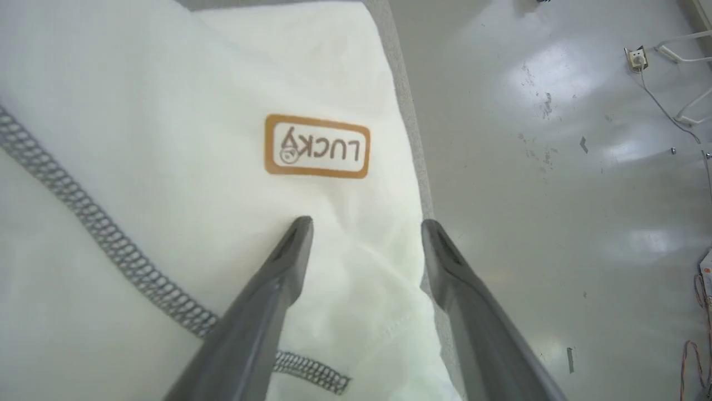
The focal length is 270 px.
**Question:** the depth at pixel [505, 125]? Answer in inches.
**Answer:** About 29.8 in from the camera.

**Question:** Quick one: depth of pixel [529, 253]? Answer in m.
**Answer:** That's 0.713 m.

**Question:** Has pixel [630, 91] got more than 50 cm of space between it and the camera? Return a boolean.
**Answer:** true

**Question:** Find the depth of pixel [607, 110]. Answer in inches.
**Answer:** 39.3 in from the camera.

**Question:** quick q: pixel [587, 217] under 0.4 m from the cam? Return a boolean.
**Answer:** false

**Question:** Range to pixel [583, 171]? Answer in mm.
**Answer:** Close to 869 mm.

